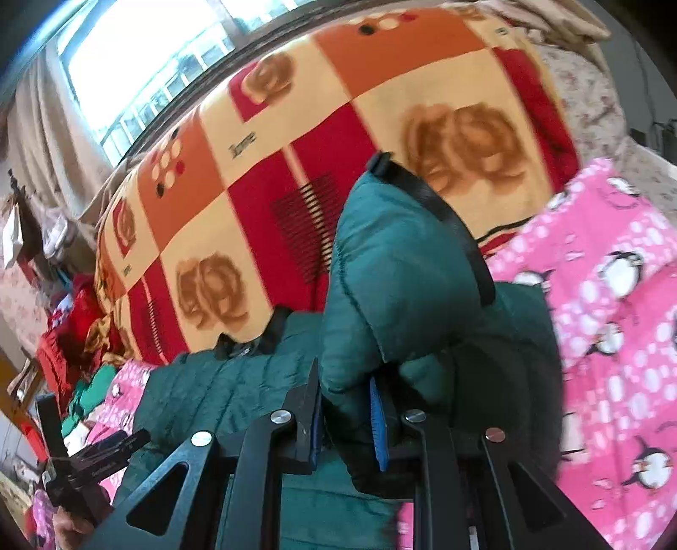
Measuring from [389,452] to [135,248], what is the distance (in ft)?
2.46

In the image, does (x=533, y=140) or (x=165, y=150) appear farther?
(x=165, y=150)

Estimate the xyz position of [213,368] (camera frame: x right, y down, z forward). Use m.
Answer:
(-0.195, 0.104, 0.356)

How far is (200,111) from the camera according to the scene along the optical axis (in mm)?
375

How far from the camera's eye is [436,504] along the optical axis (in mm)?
43

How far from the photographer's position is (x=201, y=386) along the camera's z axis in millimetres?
329

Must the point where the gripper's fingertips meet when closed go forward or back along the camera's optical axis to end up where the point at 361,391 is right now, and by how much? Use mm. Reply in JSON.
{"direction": "back", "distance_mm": 33}

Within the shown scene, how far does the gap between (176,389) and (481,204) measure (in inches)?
21.15

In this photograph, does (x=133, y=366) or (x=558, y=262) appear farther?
(x=133, y=366)

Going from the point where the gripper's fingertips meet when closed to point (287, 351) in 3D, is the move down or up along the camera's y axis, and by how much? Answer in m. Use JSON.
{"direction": "down", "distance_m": 0.034}

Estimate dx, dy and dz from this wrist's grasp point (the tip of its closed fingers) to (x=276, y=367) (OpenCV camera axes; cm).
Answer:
(-8.1, 4.6, 17.7)

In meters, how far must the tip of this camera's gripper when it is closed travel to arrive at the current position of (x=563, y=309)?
0.24

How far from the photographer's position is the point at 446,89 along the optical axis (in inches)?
10.68

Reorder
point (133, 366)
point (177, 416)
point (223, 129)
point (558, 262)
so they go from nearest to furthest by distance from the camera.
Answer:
point (558, 262)
point (177, 416)
point (223, 129)
point (133, 366)

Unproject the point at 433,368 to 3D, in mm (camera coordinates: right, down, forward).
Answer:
(39, 29, 103)

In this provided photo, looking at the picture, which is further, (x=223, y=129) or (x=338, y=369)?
(x=223, y=129)

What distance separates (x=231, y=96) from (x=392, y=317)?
1.696 ft

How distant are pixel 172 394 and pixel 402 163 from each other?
0.50 meters

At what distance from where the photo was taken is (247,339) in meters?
0.45

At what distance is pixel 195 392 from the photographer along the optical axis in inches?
12.69

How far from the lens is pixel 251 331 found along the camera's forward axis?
0.45m

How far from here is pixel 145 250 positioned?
1.699 feet

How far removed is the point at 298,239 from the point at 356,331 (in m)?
0.33

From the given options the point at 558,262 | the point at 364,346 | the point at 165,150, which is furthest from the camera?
the point at 165,150

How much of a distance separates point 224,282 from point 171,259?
175mm

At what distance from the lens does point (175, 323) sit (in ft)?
1.71

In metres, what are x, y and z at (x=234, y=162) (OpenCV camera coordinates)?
(-0.187, -0.241, 0.384)
